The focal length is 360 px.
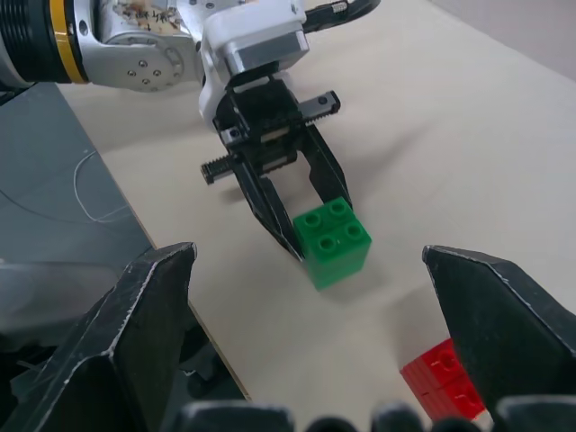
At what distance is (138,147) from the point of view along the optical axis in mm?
283

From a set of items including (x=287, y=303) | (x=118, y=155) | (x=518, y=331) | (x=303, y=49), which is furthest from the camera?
(x=118, y=155)

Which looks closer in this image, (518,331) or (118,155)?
(518,331)

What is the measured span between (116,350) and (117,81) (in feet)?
0.766

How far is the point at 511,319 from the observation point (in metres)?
0.068

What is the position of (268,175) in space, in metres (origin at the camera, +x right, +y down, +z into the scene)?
(-0.012, -0.029, 0.260)

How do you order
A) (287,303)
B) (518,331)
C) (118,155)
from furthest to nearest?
(118,155) → (287,303) → (518,331)

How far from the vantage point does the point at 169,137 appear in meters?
0.287

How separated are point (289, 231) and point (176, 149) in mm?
136

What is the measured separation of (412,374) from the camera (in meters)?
0.180

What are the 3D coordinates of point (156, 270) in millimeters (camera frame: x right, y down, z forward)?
(-27, 12, 76)

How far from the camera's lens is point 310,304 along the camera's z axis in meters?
0.209

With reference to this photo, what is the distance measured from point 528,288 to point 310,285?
0.152 meters

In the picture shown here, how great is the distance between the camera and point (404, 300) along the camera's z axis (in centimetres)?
21.1

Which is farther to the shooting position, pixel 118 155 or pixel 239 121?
pixel 118 155

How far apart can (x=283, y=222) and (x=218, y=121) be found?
7.4 centimetres

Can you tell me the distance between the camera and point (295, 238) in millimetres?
195

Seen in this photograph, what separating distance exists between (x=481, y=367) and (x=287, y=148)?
16.7 centimetres

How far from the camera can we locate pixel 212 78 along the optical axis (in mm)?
193

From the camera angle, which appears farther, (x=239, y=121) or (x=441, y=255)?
(x=239, y=121)

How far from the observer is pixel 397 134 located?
284mm

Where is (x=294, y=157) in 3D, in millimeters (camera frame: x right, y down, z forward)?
(7, -38, 232)

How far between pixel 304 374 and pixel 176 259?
13.3cm
